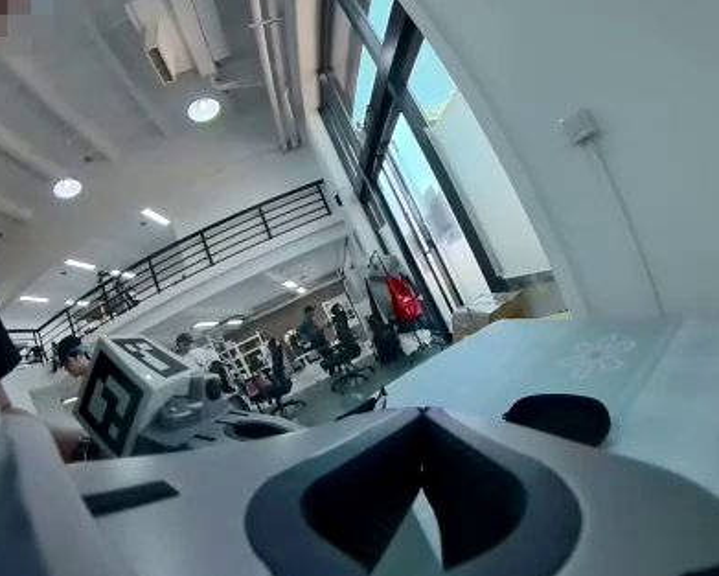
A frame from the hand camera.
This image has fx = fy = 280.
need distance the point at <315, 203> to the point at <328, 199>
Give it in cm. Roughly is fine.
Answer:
23
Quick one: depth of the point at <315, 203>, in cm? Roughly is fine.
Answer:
485
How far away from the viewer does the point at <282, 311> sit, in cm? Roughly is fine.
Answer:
496
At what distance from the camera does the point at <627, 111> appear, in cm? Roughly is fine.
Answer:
41
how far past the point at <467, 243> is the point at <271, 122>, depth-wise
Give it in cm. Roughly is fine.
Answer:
262
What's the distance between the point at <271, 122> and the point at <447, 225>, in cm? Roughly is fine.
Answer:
426
